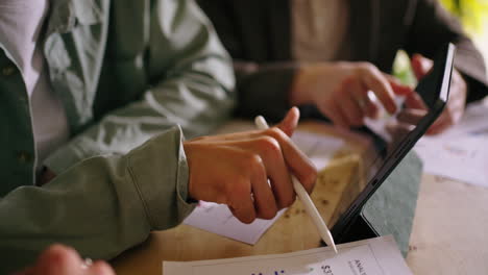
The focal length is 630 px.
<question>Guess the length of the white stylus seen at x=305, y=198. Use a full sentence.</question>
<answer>The actual length of the white stylus seen at x=305, y=198 is close to 6.1 inches.</answer>
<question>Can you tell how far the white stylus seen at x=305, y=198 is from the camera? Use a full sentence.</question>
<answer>The image puts the white stylus seen at x=305, y=198 at a depth of 24.5 inches.</answer>
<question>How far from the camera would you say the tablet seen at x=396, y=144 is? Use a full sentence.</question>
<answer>The estimated depth of the tablet seen at x=396, y=144 from the camera is 25.6 inches.</answer>
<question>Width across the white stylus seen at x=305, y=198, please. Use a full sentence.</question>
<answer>From the image, the width of the white stylus seen at x=305, y=198 is estimated at 0.3 inches.</answer>
